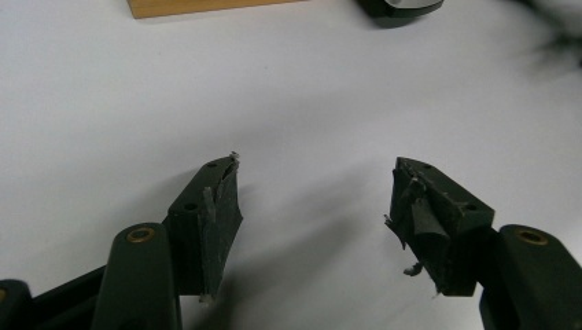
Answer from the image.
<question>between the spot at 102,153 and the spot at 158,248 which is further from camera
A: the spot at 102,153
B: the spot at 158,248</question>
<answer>A: the spot at 102,153</answer>
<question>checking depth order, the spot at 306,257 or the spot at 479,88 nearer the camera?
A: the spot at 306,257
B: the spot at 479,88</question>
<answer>A: the spot at 306,257</answer>
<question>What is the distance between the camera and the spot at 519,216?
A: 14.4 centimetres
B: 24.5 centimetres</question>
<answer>A: 14.4 centimetres</answer>
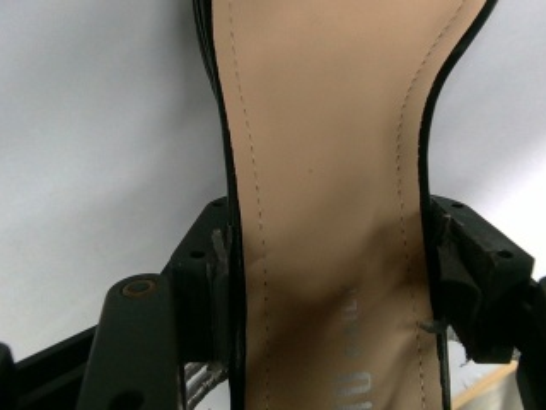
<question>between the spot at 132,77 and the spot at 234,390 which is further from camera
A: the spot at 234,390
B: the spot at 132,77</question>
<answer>B: the spot at 132,77</answer>
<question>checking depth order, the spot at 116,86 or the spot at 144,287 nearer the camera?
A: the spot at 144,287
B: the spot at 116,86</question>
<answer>A: the spot at 144,287</answer>
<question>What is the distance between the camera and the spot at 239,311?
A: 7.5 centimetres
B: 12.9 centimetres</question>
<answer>A: 7.5 centimetres</answer>
